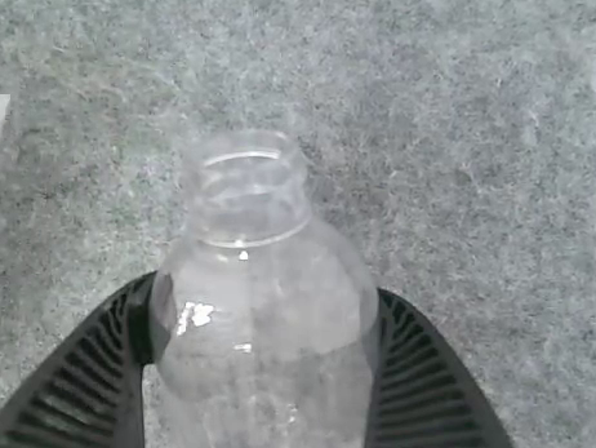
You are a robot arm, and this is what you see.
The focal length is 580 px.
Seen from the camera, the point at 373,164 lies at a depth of 219 mm.
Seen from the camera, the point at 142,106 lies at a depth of 223 mm.
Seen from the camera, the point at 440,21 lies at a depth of 230 mm.
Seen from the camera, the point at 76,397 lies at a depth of 94 mm.
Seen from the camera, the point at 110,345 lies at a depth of 108 mm.
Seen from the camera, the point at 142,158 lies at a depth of 220 mm.
